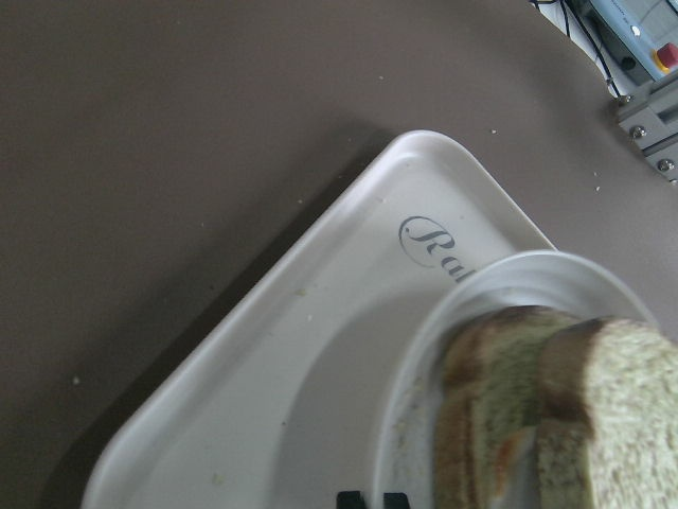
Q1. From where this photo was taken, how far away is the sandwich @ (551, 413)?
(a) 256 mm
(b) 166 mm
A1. (b) 166 mm

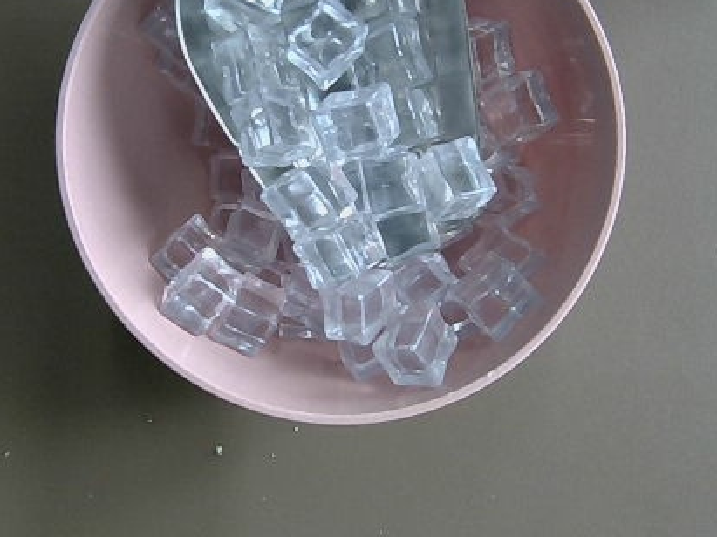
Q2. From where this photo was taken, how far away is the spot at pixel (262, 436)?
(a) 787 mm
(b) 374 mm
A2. (b) 374 mm

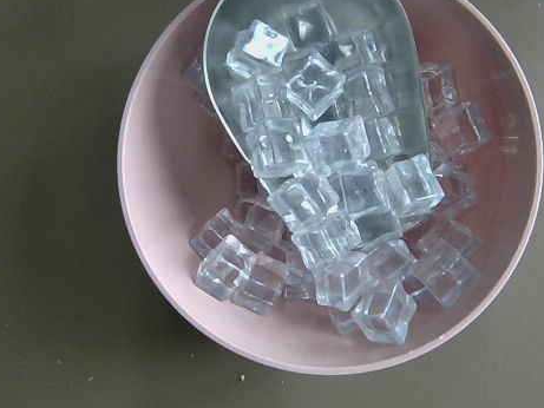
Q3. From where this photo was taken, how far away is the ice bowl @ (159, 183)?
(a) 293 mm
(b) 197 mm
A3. (a) 293 mm

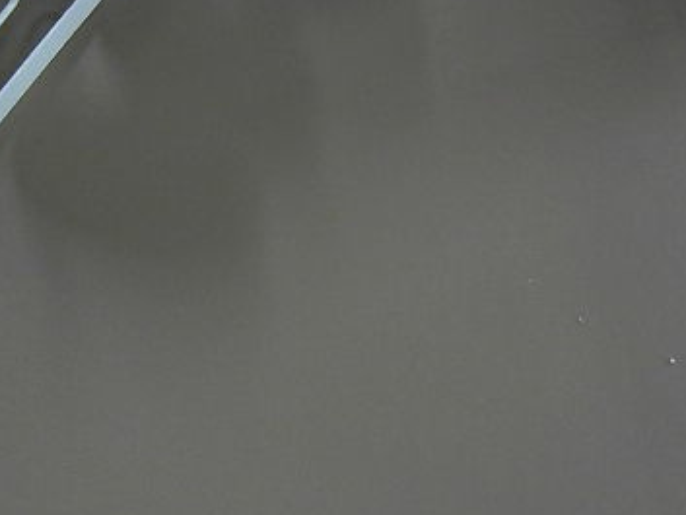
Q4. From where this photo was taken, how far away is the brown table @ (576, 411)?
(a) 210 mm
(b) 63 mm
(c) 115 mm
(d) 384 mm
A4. (d) 384 mm

